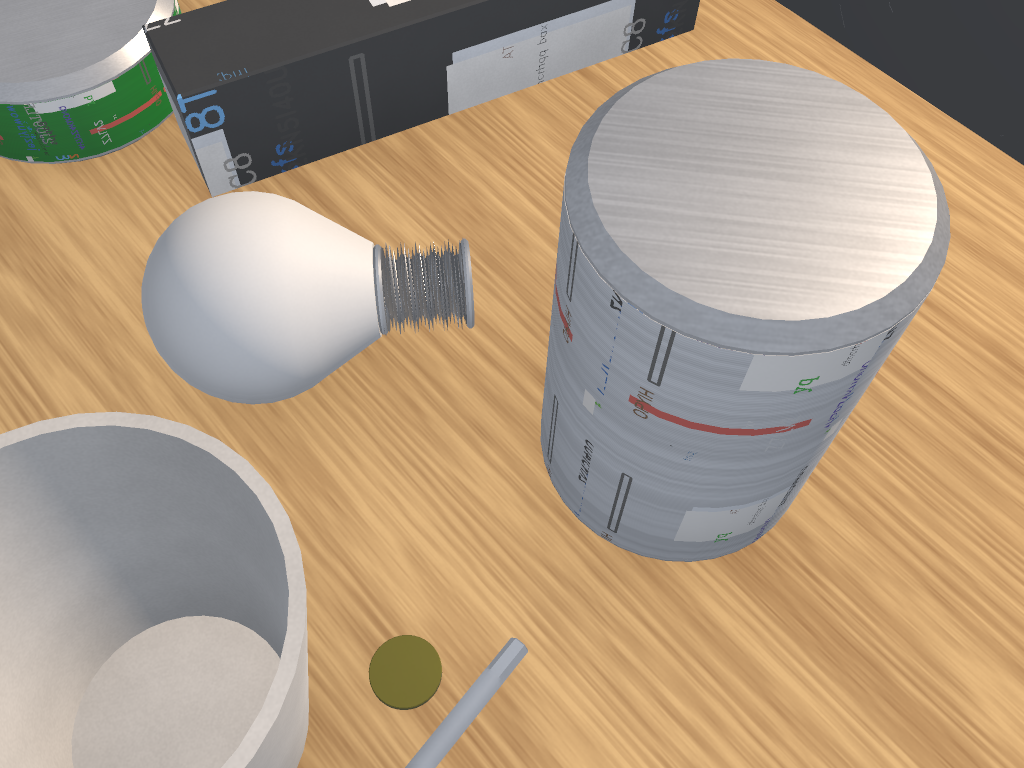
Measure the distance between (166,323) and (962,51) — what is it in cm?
44.5

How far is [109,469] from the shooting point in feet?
0.644

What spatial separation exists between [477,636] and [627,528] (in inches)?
1.87

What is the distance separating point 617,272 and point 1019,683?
0.162 m

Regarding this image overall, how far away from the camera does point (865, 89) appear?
356 mm

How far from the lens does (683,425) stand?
0.196 meters

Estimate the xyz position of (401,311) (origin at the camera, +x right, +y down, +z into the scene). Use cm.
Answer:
(-3.0, -2.0, 26.1)

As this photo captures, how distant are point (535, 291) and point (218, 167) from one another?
110 millimetres

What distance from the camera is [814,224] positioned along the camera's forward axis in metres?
0.179

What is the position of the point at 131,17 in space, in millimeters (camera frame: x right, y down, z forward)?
(-124, -119, 316)

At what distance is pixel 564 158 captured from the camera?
335mm

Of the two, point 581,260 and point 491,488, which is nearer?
point 581,260

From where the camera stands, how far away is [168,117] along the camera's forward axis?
336mm

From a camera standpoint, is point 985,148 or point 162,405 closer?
point 162,405

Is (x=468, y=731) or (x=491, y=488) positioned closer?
(x=468, y=731)

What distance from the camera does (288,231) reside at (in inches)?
9.70

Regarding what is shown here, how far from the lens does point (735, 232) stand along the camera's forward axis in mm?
177
